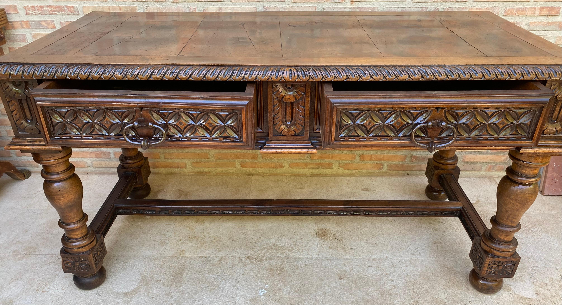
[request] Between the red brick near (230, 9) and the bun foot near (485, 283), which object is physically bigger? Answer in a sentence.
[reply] Between the red brick near (230, 9) and the bun foot near (485, 283), the bigger item is the red brick.
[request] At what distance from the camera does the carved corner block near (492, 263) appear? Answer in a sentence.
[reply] The camera is separated from the carved corner block near (492, 263) by 1.71 m.
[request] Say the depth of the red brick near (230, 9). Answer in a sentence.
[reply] Looking through the camera, the red brick near (230, 9) is about 2.10 m away.
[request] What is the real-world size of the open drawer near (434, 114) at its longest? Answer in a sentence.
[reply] At full length, the open drawer near (434, 114) measures close to 0.62 m.
